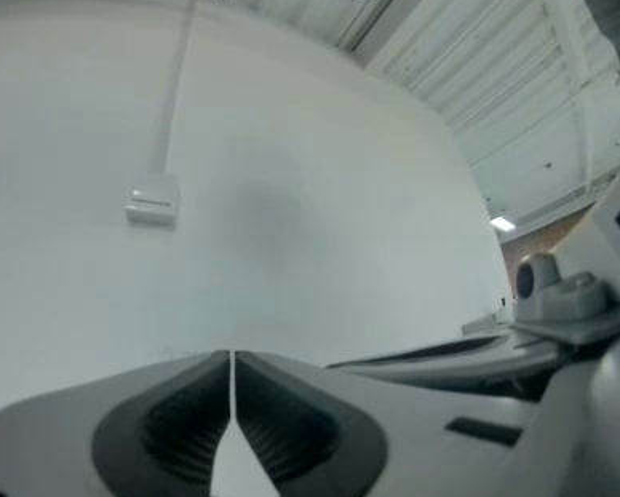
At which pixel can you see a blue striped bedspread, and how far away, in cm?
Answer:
I don't see the blue striped bedspread anywhere in the frame.
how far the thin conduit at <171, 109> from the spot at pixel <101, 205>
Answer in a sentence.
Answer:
The vector from the thin conduit at <171, 109> to the spot at pixel <101, 205> has a length of 30.8 cm.
